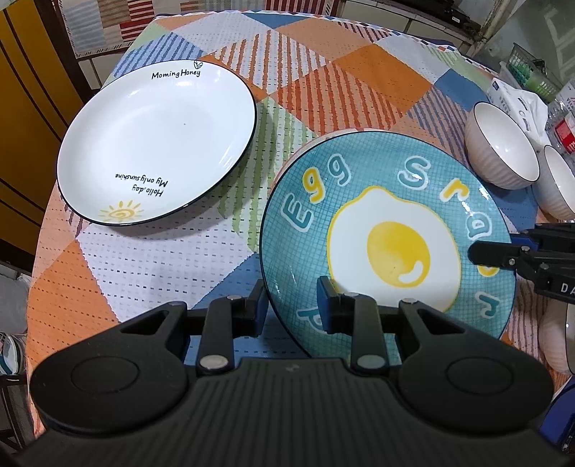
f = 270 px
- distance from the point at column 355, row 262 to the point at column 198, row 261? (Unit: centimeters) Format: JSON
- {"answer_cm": 11.9}
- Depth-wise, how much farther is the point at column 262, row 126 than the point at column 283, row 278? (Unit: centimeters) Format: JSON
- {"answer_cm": 10.3}
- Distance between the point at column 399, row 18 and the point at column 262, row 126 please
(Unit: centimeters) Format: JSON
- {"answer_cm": 120.3}
